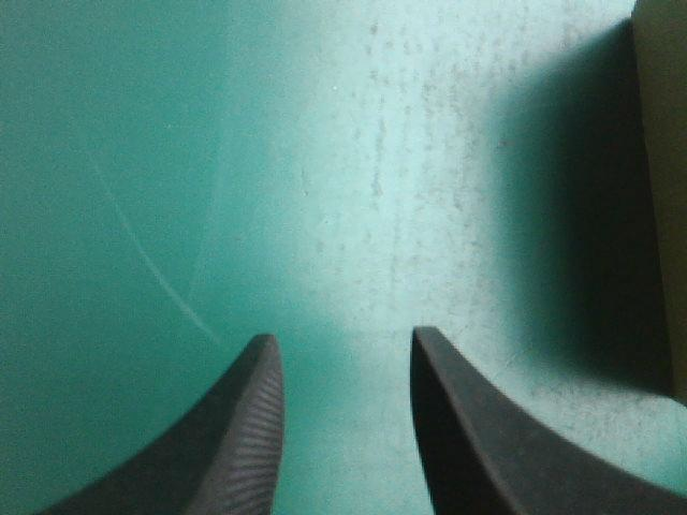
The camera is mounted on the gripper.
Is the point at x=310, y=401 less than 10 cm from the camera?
no

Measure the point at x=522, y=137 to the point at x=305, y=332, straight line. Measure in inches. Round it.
~5 in

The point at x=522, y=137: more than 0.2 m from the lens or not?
yes

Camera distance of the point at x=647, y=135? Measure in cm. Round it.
~24 cm

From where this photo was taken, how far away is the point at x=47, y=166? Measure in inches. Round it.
~9 in

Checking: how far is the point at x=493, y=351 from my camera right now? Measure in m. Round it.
~0.23 m

